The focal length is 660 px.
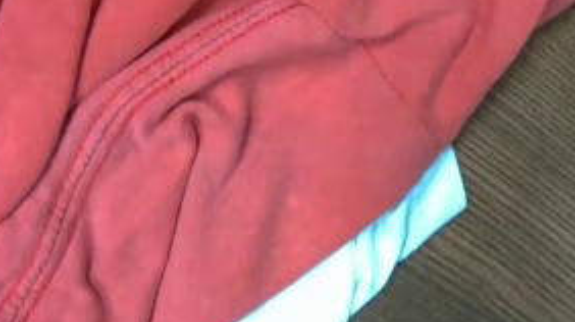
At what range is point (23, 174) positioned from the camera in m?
0.19

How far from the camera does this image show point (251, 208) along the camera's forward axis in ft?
0.66

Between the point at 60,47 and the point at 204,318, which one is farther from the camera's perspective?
the point at 204,318

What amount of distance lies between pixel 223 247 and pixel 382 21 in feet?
0.27

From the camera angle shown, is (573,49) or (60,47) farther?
(573,49)

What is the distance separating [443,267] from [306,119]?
0.226ft

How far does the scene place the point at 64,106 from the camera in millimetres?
187

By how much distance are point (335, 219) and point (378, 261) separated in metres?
0.02

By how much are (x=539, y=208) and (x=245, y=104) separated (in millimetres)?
105

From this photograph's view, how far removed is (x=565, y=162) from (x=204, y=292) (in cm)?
12.7

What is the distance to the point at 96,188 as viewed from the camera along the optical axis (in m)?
0.20

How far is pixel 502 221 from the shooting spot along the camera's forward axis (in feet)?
0.71

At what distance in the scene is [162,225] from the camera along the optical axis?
0.658 ft

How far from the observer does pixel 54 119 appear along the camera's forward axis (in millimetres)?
187

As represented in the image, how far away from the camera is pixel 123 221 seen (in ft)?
0.65

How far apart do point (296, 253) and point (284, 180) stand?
0.02m

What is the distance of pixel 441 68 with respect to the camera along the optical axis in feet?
0.63

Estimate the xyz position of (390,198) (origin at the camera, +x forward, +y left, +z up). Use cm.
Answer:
(19.7, -3.1, -1.1)

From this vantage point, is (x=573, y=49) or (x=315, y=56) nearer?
(x=315, y=56)

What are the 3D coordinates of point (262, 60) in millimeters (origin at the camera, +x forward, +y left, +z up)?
(189, 6, 28)

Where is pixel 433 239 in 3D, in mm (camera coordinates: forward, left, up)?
(216, -49, -26)
